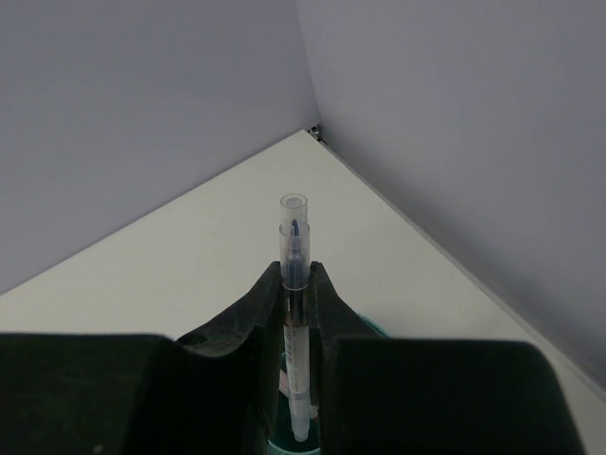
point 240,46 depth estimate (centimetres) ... 46.3
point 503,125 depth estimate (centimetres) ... 28.8
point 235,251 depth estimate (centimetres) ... 46.3
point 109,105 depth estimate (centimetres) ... 42.5
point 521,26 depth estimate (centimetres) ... 23.4
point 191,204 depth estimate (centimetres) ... 53.2
